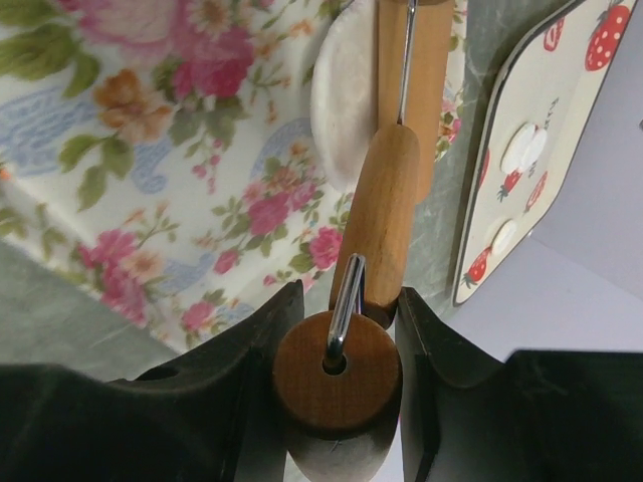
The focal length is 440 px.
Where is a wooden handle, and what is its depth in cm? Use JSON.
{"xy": [378, 233], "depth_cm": 14.1}
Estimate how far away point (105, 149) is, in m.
0.14
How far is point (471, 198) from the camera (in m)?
0.38
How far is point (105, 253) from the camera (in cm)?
15.9
